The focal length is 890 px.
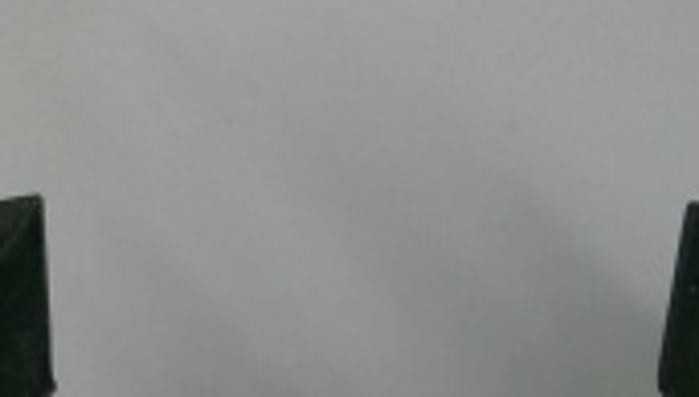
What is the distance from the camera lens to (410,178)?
17.4 cm

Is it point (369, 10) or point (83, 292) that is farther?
point (369, 10)

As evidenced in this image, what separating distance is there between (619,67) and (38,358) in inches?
5.36

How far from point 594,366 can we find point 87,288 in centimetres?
9.1

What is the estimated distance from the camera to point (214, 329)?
0.16 meters

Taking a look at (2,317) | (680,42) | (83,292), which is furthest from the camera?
(680,42)

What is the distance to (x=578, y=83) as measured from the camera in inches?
7.29

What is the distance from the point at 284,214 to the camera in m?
0.17

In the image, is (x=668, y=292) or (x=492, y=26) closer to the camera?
(x=668, y=292)

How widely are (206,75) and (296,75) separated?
1.9cm

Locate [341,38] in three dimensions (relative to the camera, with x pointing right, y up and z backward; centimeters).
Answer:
(-0.2, 3.4, -19.0)

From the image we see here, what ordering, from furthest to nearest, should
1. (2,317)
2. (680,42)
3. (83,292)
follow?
(680,42)
(83,292)
(2,317)

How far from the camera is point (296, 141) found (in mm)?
177

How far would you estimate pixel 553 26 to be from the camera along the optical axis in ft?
0.63

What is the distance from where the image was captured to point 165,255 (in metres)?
0.16

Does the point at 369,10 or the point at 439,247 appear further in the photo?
the point at 369,10

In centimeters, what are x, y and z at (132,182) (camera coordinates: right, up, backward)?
(-4.3, 0.3, -17.2)

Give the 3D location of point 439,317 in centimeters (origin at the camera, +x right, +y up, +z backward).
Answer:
(1.5, -2.1, -16.0)

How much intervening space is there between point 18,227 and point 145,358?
7.1 centimetres

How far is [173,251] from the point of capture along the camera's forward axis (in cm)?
16.5

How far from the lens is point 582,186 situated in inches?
6.85

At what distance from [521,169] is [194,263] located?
65 millimetres
